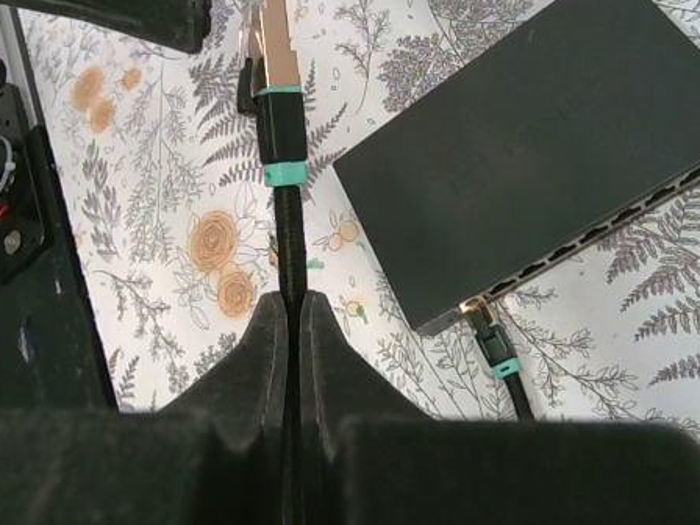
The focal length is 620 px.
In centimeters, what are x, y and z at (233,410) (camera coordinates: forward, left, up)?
(7.9, 1.5, -1.9)

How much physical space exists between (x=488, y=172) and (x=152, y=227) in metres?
0.242

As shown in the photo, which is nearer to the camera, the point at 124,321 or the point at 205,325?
the point at 205,325

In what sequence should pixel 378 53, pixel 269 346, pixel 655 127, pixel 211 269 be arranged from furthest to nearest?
pixel 211 269, pixel 378 53, pixel 655 127, pixel 269 346

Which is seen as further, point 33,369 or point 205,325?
point 33,369

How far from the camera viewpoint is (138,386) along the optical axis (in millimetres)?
391

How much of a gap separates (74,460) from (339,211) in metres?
0.314

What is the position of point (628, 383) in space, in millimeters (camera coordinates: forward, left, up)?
(258, -112, -49)

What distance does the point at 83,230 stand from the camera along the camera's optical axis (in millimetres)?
454

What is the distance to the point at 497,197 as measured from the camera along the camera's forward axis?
274 mm

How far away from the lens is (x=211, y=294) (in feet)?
1.236

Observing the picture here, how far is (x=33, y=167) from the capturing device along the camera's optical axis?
0.504 m

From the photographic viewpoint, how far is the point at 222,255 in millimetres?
379

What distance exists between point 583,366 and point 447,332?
6.1 centimetres

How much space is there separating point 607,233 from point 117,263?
1.037 ft

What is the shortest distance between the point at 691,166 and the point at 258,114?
182 millimetres

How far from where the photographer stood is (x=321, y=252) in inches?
13.55

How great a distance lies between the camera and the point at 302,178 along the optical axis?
13.6 centimetres

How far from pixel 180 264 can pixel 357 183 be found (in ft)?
0.487

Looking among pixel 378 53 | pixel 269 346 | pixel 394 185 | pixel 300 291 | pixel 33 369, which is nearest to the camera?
pixel 269 346

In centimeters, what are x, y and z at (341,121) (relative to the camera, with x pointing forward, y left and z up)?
(35.6, 0.5, 8.3)

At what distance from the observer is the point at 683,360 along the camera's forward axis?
0.251 metres

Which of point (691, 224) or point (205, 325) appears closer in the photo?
point (691, 224)
